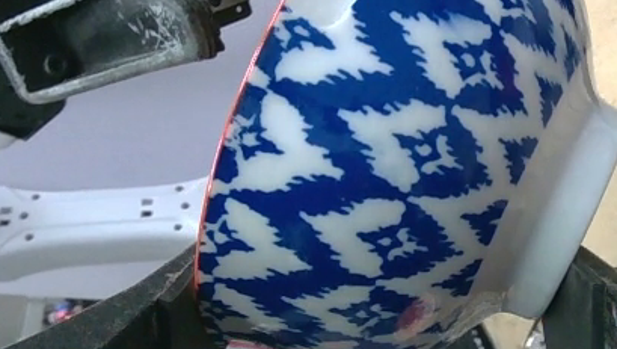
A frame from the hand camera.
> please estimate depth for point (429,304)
10.8 cm.
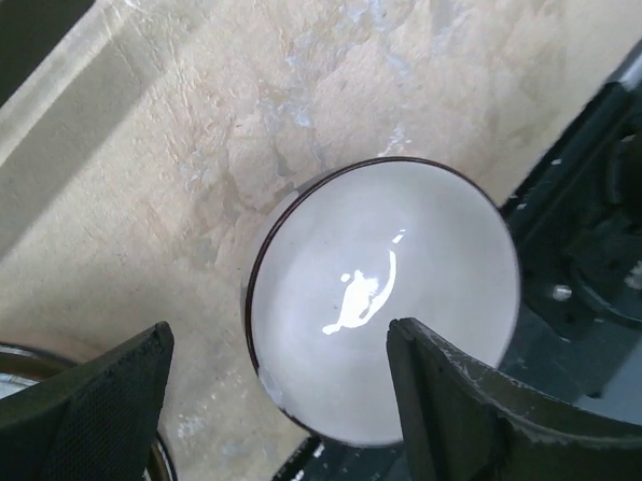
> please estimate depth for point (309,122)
22.3 cm.
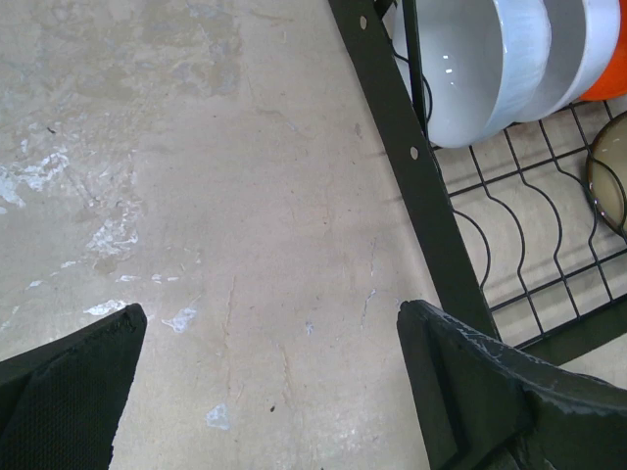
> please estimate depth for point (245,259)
29.7 cm.
